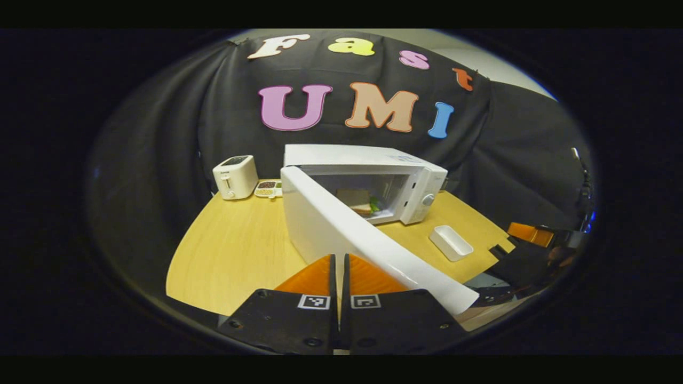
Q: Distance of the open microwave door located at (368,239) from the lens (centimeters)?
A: 14.5
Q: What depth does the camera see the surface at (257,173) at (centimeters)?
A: 74.7
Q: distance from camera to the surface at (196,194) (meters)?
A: 0.580
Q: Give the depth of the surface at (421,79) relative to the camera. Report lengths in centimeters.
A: 58.5
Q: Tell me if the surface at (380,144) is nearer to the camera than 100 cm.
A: yes
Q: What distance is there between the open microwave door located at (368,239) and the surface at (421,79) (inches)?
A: 35.3
